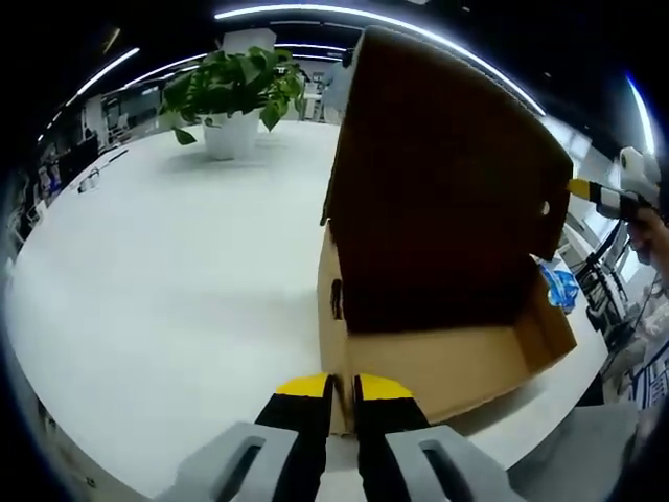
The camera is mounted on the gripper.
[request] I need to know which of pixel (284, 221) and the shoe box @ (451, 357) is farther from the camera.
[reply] Pixel (284, 221)
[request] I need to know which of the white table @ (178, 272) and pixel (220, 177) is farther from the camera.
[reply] Pixel (220, 177)
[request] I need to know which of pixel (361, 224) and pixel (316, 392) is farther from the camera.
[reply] Pixel (361, 224)
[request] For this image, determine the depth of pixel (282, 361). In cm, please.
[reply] 18.0 cm
